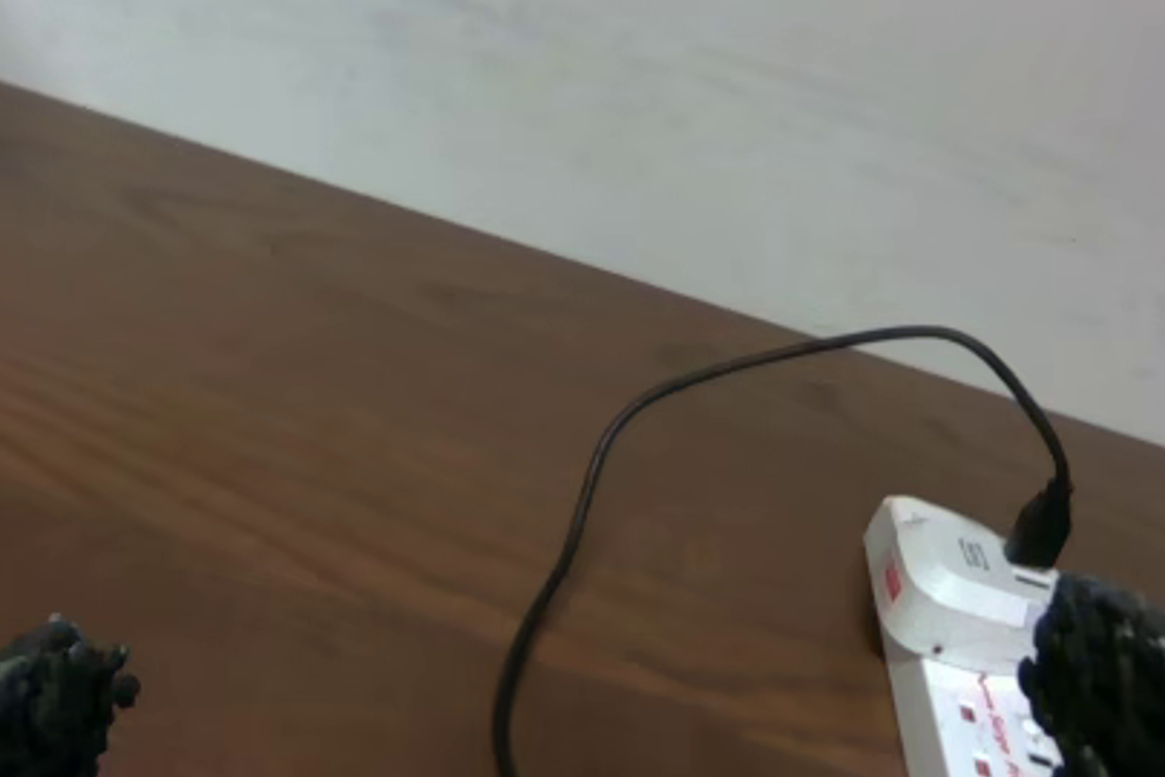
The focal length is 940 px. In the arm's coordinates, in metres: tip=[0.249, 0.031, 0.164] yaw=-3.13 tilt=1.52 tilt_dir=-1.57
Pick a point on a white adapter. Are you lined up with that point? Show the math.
White adapter: pixel (959, 600)
Where the gripper would land if lowered straight down: below the picture
Gap right in the picture ≈ 0.174 m
Gap up in the picture ≈ 0.176 m
Picture right, in the arm's axes = (cos(yaw), sin(yaw)) = (cos(-3.13), sin(-3.13)) = (-1.000, -0.012)
Picture up, in the arm's axes = (-sin(yaw), cos(yaw)) = (0.012, -1.000)
Move = gap right × picture right + gap up × picture up = 0.174 × (-1.000, -0.012) + 0.176 × (0.012, -1.000) = (-0.172, -0.178) m
Target = tip + move = (0.249, 0.031) + (-0.172, -0.178) = (0.077, -0.147) m
Distance to move = √((-0.172)² + (-0.178)²) = 0.248 m
Lined up (within 0.02 m)? 0.248 ≥ 0.02, so no
